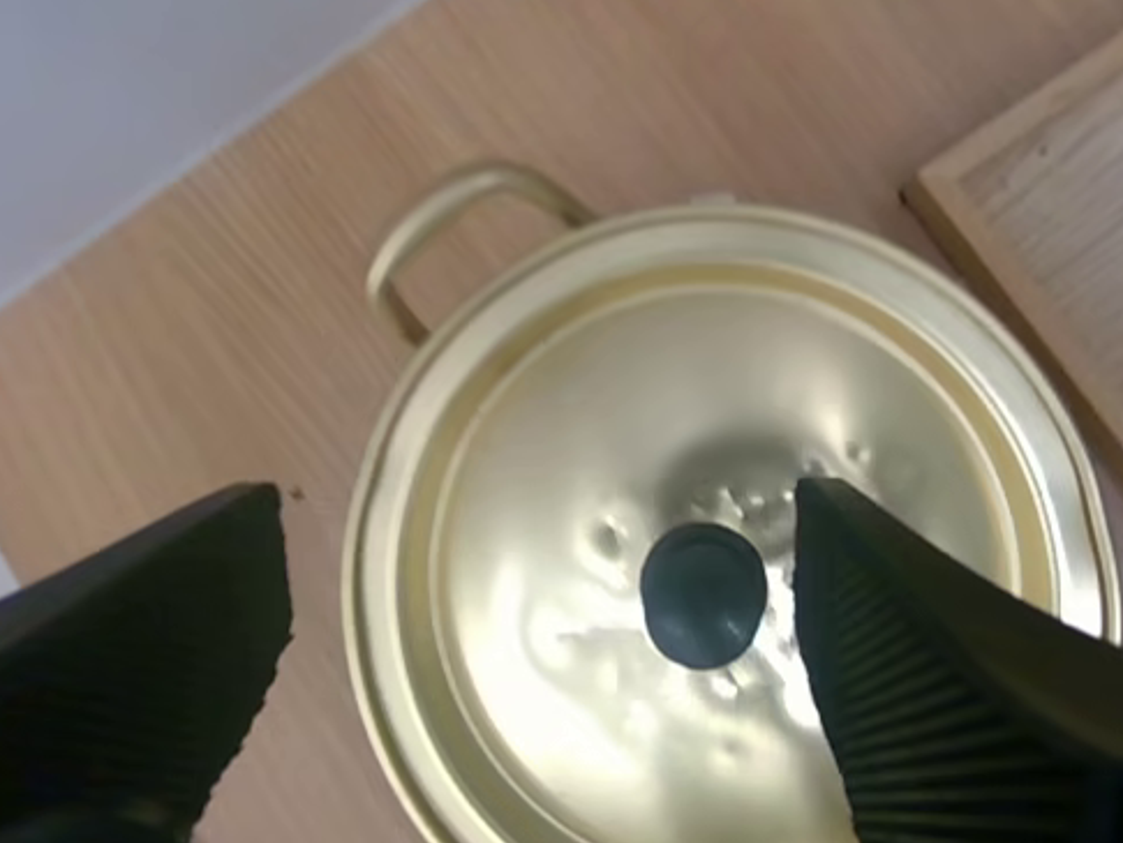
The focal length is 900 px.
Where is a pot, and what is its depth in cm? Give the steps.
Location: (578, 673)
Edges: (352, 505), (1101, 505)
Apparent span = 1101 - 352 = 749 px
True span: about 16.7 cm
Distance = focal length * true span / apparent span = 900 * 16.7 / 749 = 20.1 cm
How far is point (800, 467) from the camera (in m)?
0.201
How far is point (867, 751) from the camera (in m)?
0.089
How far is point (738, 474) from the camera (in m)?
0.202
